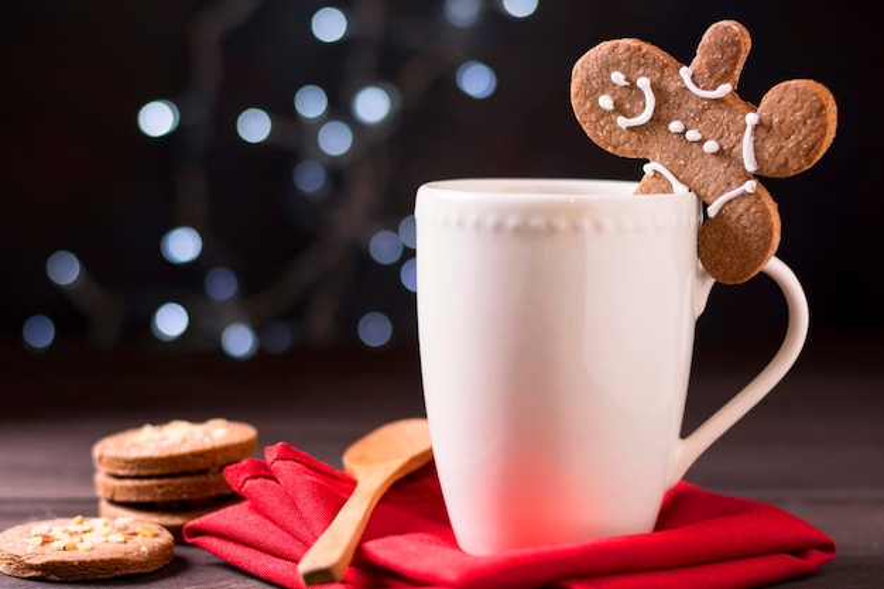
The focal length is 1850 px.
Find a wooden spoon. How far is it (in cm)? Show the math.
Location: (369, 489)
Edges: (308, 584), (415, 418)
Span in the image = √((415 − 308)² + (584 − 418)²) = 197 px
Physical span ≈ 6.5 cm
Depth = focal length × physical span / span in the image = 1850 × 6.5 / 197 = 61.0 cm
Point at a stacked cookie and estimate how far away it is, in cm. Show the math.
Location: (170, 469)
Edges: (95, 489), (256, 447)
Span in the image = √((256 − 95)² + (489 − 447)²) = 166 px
Physical span ≈ 5.6 cm
Depth = focal length × physical span / span in the image = 1850 × 5.6 / 166 = 62.4 cm
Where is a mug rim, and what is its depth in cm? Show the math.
Location: (537, 188)
Edges: (418, 188), (695, 197)
Span in the image = √((695 − 418)² + (197 − 188)²) = 277 px
Physical span ≈ 9.0 cm
Depth = focal length × physical span / span in the image = 1850 × 9.0 / 277 = 60.1 cm
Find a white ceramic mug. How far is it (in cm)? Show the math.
Location: (565, 355)
Edges: (562, 541), (568, 180)
Span in the image = √((568 − 562)² + (541 − 180)²) = 361 px
Physical span ≈ 10.6 cm
Depth = focal length × physical span / span in the image = 1850 × 10.6 / 361 = 54.3 cm
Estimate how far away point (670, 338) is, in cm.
54.8
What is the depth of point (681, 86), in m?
0.554
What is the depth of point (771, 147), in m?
0.541
